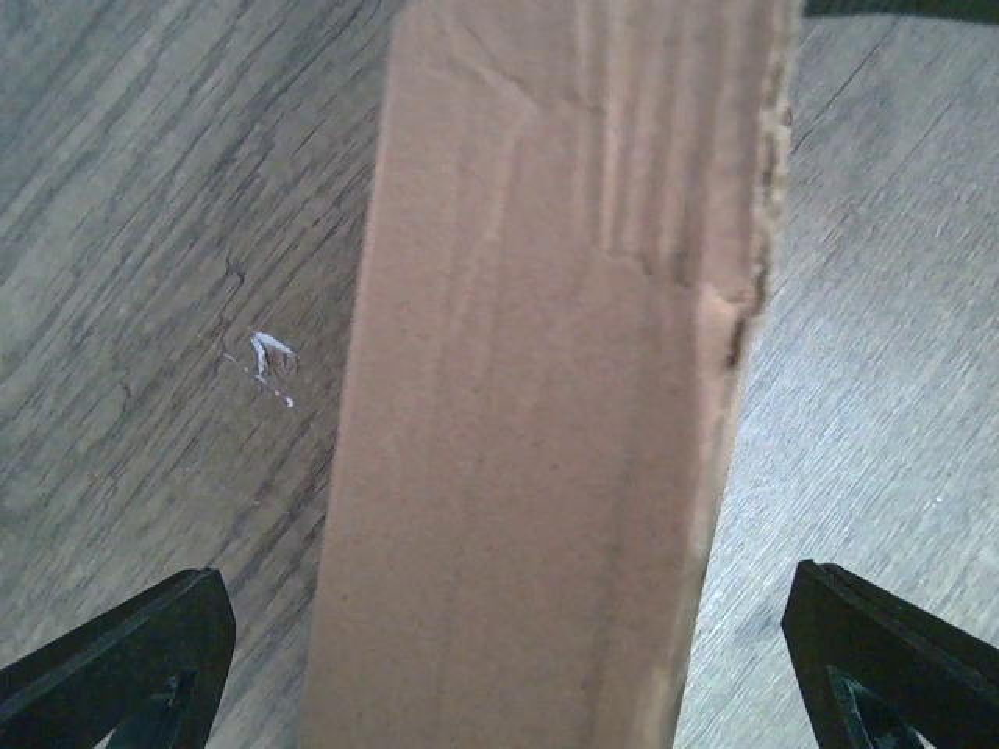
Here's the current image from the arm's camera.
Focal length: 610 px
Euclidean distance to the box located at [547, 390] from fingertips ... 4.8 cm.
